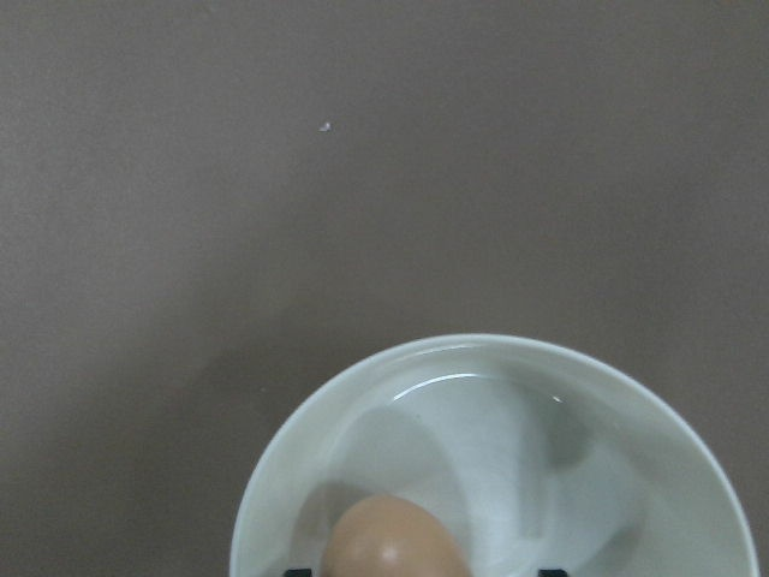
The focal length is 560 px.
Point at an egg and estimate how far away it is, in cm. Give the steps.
Location: (398, 542)
Opposite edges: (329, 536), (453, 536)
Span in pixels = 453 − 329 = 124 px
Physical span ≈ 3.5 cm
Depth = focal length × physical span / span in pixels = 560 × 3.5 / 124 = 15.8 cm
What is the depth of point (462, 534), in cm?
16.4
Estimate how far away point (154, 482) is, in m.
0.18
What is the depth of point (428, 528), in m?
0.16
